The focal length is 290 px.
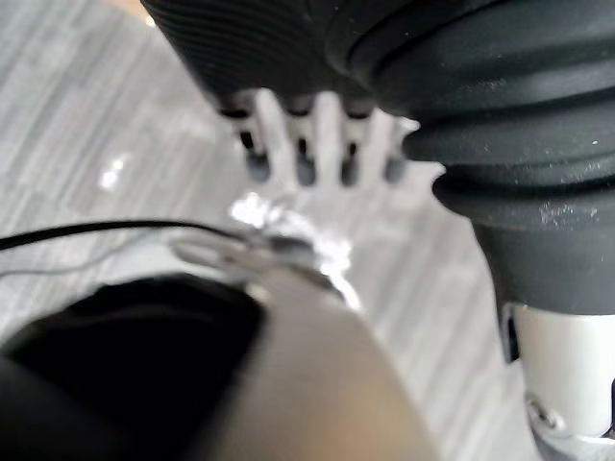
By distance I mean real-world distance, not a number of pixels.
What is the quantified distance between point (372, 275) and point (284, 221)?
0.220 m

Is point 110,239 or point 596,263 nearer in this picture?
point 596,263

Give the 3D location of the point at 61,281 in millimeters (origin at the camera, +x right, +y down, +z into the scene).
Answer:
(-495, 83, 558)

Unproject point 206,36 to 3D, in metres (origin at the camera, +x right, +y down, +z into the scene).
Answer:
(-0.025, -0.046, 0.065)

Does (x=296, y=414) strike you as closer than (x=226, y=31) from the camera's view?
No

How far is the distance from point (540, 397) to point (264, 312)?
119 mm

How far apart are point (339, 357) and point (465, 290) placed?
61.8 centimetres

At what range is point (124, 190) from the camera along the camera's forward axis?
21.91 inches

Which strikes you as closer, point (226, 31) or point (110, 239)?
point (226, 31)

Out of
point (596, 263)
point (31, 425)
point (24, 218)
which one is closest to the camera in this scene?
point (596, 263)

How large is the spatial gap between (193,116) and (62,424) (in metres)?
0.594

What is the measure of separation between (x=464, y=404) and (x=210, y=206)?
28.13 inches

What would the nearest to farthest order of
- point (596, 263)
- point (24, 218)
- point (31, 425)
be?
point (596, 263) < point (31, 425) < point (24, 218)

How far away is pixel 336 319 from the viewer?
169 mm

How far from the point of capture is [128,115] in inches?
21.88

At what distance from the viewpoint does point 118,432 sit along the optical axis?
86mm

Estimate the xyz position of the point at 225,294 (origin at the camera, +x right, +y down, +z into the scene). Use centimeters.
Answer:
(-5.2, 3.1, 16.2)

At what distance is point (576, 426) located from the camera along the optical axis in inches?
2.33

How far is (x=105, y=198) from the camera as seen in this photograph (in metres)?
0.553

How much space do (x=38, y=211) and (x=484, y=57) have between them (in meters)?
0.741

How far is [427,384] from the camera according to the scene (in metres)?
0.652

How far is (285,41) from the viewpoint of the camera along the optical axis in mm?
66

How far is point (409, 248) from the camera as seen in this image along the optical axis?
2.087ft
